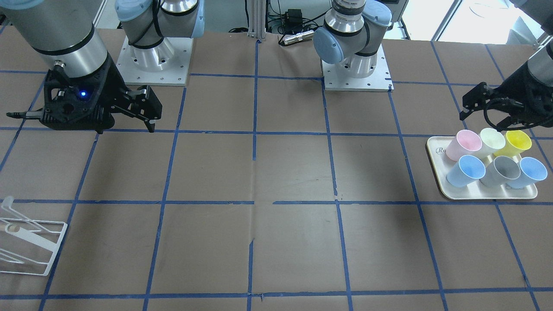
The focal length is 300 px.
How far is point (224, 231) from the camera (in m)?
0.81
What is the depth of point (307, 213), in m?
0.84
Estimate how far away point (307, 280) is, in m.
0.76
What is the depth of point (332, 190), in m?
0.88
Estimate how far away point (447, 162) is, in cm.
94.5
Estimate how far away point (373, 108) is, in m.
1.04
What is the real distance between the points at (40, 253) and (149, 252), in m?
0.27
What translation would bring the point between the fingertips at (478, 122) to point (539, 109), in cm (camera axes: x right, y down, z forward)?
-1.4, -0.2, -17.8
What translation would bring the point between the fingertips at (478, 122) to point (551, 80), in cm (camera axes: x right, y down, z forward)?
0.5, -5.2, -18.1
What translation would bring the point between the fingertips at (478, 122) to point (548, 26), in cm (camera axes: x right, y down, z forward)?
-2.7, -13.3, -21.0
